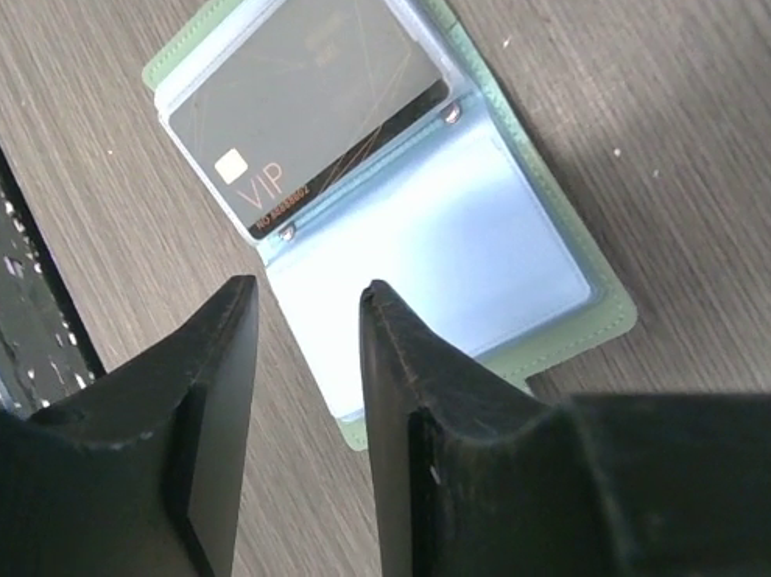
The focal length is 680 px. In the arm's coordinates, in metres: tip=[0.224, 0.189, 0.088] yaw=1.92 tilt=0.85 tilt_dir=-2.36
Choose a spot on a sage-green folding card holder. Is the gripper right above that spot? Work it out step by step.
Sage-green folding card holder: at (309, 241)
Where the gripper would land: (398, 246)
Offset right in the picture ≈ -0.031 m
Offset up in the picture ≈ -0.001 m
Picture right, in the arm's axes = (cos(yaw), sin(yaw)) = (cos(1.92), sin(1.92)) = (-0.342, 0.940)
Picture up, in the arm's axes = (-sin(yaw), cos(yaw)) = (-0.940, -0.342)
Move = offset right · picture right + offset up · picture up = -0.031 · (-0.342, 0.940) + (-0.001) · (-0.940, -0.342) = (0.012, -0.029) m
Goal = tip + move = (0.224, 0.189) + (0.012, -0.029) = (0.236, 0.160) m
Length of the move = √(0.012² + (-0.029)²) = 0.031 m
Lined up (within 0.02 m)? 0.031 ≥ 0.02, so no
